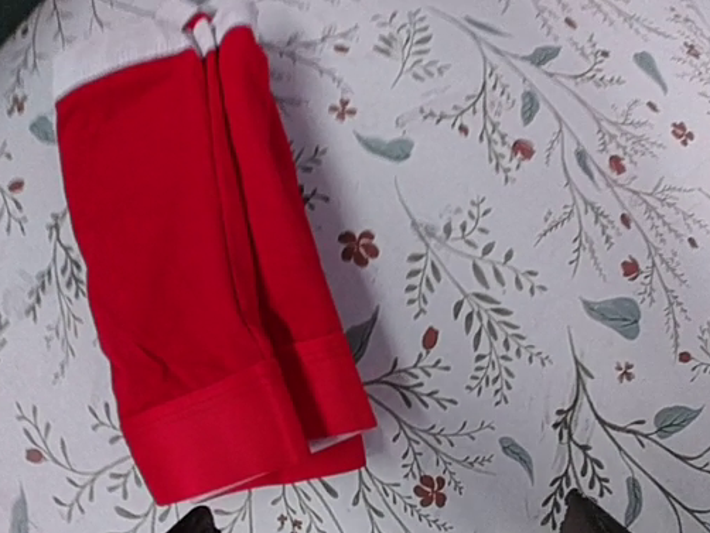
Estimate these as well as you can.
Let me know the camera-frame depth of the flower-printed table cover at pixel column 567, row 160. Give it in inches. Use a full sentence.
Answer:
Relative to the camera, the flower-printed table cover at pixel column 567, row 160 sits at a depth of 8.5 in.
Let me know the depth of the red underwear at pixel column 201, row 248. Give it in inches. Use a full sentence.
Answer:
Relative to the camera, the red underwear at pixel column 201, row 248 sits at a depth of 6.5 in.
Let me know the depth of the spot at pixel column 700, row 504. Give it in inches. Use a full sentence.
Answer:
Relative to the camera, the spot at pixel column 700, row 504 sits at a depth of 6.8 in.
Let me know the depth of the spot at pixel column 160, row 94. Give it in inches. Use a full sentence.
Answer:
Relative to the camera, the spot at pixel column 160, row 94 sits at a depth of 7.3 in.
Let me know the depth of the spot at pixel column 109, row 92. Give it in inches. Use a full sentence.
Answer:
Relative to the camera, the spot at pixel column 109, row 92 sits at a depth of 7.2 in.
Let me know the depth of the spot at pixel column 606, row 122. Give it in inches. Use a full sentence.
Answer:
Relative to the camera, the spot at pixel column 606, row 122 sits at a depth of 8.8 in.
